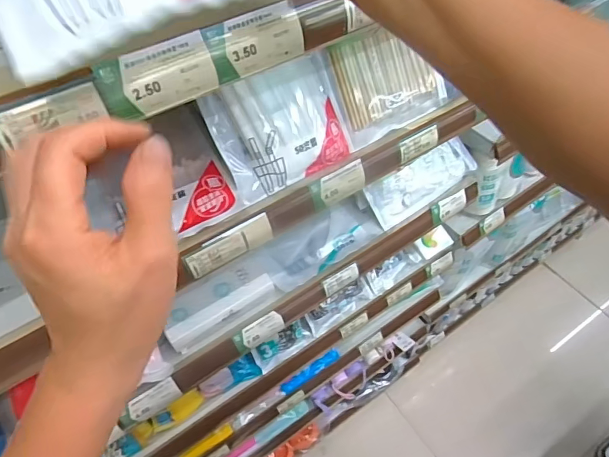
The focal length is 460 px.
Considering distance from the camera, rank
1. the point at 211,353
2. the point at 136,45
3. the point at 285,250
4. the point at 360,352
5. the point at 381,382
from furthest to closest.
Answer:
the point at 381,382, the point at 360,352, the point at 285,250, the point at 211,353, the point at 136,45

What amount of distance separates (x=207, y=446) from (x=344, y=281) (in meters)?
0.437

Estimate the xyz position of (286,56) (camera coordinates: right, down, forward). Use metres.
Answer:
(-0.012, -0.125, 0.334)

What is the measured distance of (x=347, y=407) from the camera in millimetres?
1226

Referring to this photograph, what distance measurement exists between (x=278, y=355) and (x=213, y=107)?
46.6 centimetres

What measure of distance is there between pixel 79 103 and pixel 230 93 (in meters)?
0.185

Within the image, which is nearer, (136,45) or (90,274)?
(90,274)

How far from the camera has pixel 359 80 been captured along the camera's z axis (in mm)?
489

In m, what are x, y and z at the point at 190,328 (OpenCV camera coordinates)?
(-0.135, 0.120, 0.560)

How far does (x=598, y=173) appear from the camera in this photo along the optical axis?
23.1 cm

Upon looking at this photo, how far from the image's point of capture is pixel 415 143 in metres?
0.531

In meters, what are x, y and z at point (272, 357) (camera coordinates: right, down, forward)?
(-0.052, 0.216, 0.767)

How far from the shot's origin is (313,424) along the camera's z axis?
1.172 meters

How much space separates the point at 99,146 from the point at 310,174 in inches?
11.71

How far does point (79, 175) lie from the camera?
0.201m

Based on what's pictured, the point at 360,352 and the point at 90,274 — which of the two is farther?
the point at 360,352

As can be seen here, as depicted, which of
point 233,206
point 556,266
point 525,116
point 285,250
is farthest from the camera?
point 556,266

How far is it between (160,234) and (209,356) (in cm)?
40.4

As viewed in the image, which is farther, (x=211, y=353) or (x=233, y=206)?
(x=211, y=353)

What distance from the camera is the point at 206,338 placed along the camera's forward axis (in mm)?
575

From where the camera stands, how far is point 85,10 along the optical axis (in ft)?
0.679

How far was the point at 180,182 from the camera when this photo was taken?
47.5cm

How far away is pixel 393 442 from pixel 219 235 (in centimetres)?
113.0
